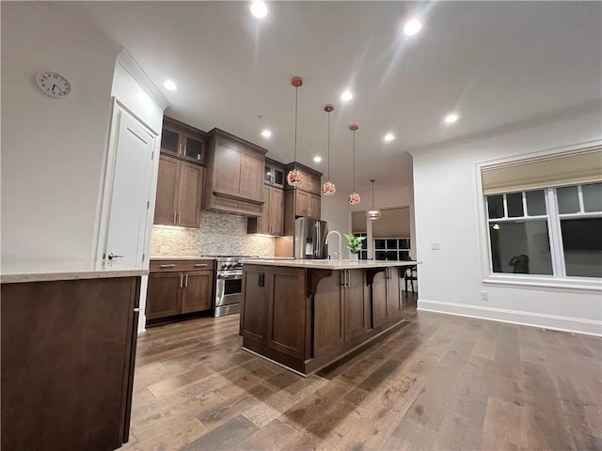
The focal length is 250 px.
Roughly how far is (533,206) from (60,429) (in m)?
5.42

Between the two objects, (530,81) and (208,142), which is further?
(208,142)

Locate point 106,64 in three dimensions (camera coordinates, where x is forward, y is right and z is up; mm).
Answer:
(2371, -1874, 1556)

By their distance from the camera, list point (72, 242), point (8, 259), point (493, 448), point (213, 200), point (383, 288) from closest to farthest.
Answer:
point (493, 448) → point (8, 259) → point (72, 242) → point (383, 288) → point (213, 200)

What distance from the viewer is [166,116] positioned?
366 cm

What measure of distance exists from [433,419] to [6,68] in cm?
379

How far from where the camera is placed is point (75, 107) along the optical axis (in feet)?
7.04

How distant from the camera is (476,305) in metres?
3.93

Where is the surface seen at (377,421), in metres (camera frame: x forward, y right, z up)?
(1.45, 0.45, -1.16)

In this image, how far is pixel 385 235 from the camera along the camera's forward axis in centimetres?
752

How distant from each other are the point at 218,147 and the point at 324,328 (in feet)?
11.1

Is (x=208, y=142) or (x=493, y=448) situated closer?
(x=493, y=448)

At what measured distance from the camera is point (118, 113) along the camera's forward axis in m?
2.48

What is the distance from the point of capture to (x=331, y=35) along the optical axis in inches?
88.7

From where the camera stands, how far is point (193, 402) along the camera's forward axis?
5.28ft

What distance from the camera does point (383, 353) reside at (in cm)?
248

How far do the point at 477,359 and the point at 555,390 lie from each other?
1.90ft

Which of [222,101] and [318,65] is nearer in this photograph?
[318,65]

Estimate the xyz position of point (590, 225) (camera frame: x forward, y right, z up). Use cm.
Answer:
(336, 396, -1)

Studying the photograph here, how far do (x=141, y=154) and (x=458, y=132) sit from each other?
15.3 ft

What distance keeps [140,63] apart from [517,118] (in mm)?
4970

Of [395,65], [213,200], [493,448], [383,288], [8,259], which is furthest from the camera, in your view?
[213,200]

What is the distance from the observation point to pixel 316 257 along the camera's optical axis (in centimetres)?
564
